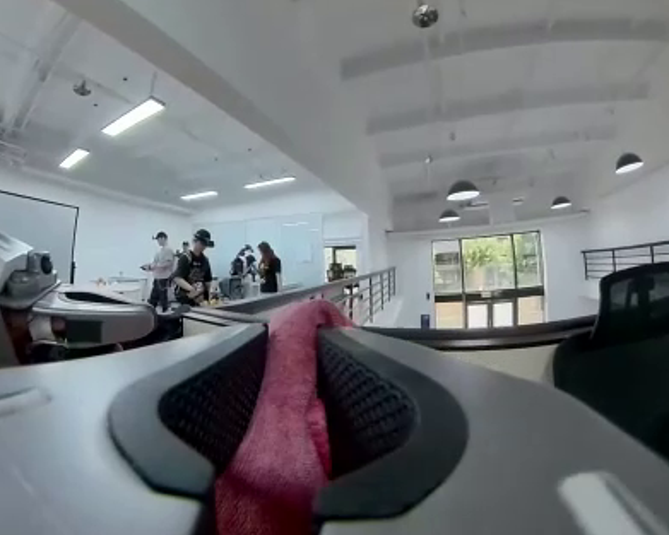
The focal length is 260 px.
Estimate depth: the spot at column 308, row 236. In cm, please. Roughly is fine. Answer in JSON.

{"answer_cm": 563}

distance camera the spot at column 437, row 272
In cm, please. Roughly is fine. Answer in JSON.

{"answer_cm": 684}

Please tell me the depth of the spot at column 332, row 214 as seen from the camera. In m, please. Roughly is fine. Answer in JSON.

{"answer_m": 5.54}

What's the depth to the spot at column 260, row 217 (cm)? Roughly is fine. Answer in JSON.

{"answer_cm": 582}

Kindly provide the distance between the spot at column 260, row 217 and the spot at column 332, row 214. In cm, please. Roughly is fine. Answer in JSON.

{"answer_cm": 172}

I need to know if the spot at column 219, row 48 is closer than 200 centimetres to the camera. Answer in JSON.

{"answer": true}

